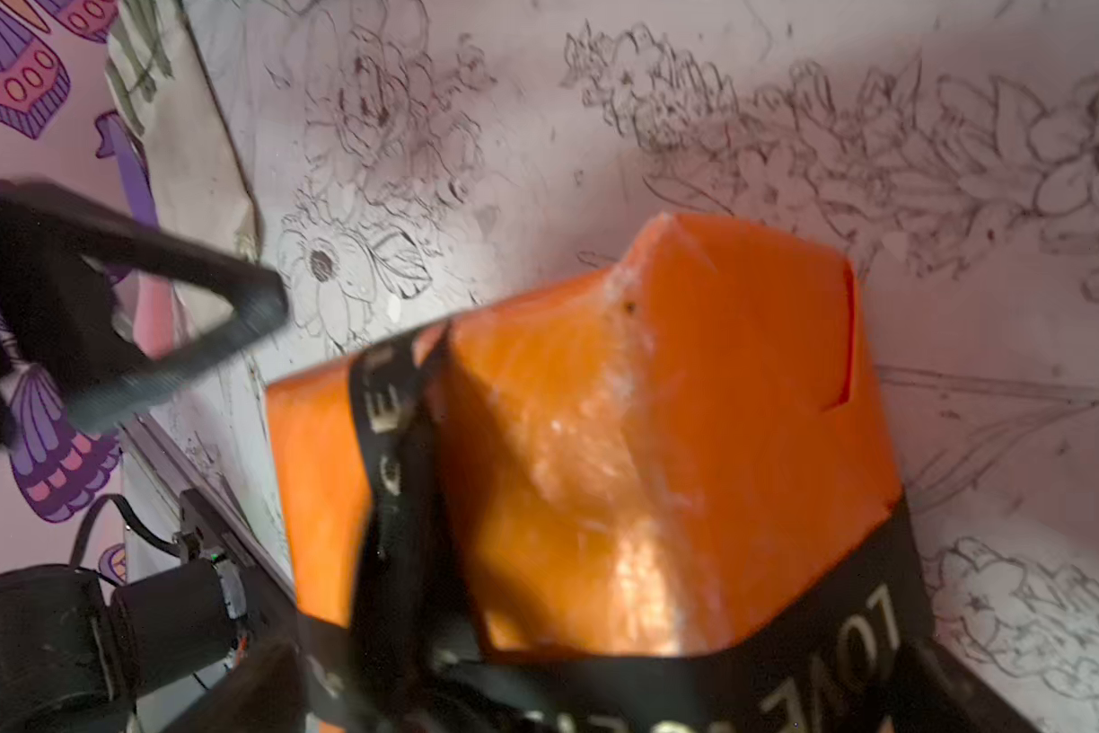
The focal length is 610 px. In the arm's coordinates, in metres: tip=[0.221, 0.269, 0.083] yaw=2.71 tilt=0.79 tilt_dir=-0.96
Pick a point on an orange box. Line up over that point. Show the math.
Orange box: pixel (669, 466)
Spot straight below the gripper: (594, 676)
Error right in the picture ≈ 0.015 m
Error up in the picture ≈ 0.036 m
Picture right, in the arm's axes = (cos(yaw), sin(yaw)) = (cos(2.71), sin(2.71)) = (-0.908, 0.418)
Picture up, in the arm's axes = (-sin(yaw), cos(yaw)) = (-0.418, -0.908)
Move = error right × picture right + error up × picture up = 0.015 × (-0.908, 0.418) + 0.036 × (-0.418, -0.908) = (-0.029, -0.026) m
Goal = tip + move = (0.221, 0.269) + (-0.029, -0.026) = (0.192, 0.243) m
Length of the move = √((-0.029)² + (-0.026)²) = 0.039 m
Lined up already (within 0.02 m)? 0.039 ≥ 0.02, so no
